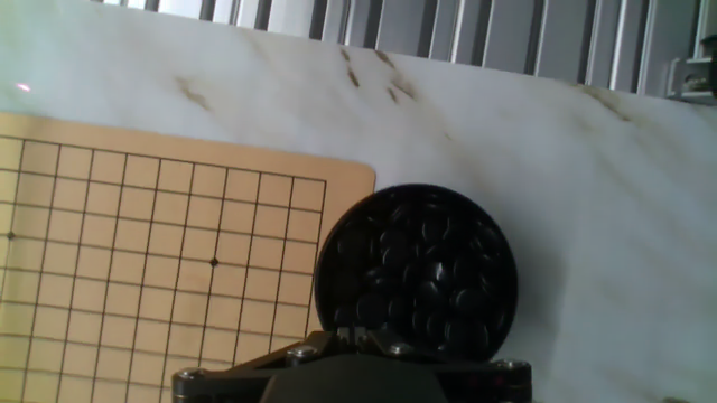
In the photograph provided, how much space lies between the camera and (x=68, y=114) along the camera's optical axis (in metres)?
0.354

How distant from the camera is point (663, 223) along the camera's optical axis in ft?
1.203

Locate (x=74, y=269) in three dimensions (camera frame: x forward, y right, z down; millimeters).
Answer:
(350, -198, 50)

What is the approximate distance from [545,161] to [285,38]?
20.6cm

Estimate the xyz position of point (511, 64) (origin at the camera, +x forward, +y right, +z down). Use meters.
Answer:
(0.368, 0.108, -0.096)

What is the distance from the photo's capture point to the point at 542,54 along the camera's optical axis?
369 mm

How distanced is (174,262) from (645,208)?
337 millimetres

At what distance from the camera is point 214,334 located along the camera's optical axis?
35.2cm

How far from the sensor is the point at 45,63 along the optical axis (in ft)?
1.163

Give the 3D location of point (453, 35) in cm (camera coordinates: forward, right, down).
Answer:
(36.7, 6.6, -11.7)

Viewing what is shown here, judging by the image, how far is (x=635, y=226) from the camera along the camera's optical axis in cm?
36.6

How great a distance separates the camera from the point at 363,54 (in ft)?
1.189

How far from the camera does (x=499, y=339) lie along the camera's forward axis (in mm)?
315

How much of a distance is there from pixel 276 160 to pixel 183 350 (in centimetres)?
14.6

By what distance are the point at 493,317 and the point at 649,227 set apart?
5.66 inches

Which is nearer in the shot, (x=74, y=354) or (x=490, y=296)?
(x=490, y=296)

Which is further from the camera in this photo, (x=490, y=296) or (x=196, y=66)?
(x=196, y=66)

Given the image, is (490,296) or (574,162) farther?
(574,162)

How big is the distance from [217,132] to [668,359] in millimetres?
360

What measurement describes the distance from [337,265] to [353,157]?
84 millimetres

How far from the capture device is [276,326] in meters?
0.354
